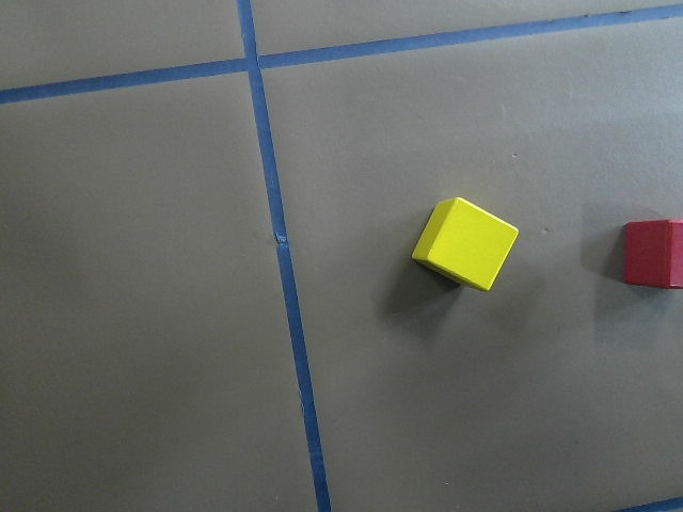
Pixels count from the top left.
1. To move the view from the yellow block at (465, 242) over to the red block at (653, 261), should the frame pan right or left?
right
2. Which way should a virtual pan shift the view, left or right, so that the red block at (653, 261) drifts toward the edge?
left
